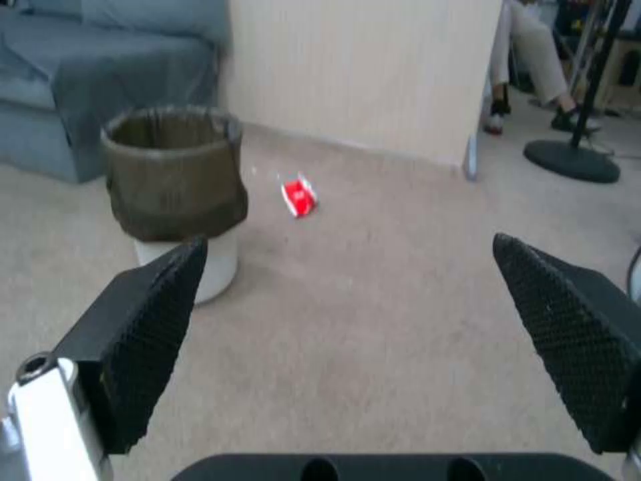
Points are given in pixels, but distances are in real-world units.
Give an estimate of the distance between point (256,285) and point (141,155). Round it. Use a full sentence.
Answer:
Measured in 3D, the distance from point (256,285) to point (141,155) is 12 in.
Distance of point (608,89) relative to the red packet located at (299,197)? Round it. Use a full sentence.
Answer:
The segment joining the red packet located at (299,197) and point (608,89) has a length of 133 in.
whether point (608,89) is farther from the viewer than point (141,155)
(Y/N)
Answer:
Y
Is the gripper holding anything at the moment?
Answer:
No, its fingers are open and nothing is between them.
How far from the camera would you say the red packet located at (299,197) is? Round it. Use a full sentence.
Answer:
By my estimate, the red packet located at (299,197) is 40 in from the camera.
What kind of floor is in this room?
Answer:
The floor is covered in beige carpet.
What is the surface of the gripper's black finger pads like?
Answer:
The black pads have a fine, bumpy texture.
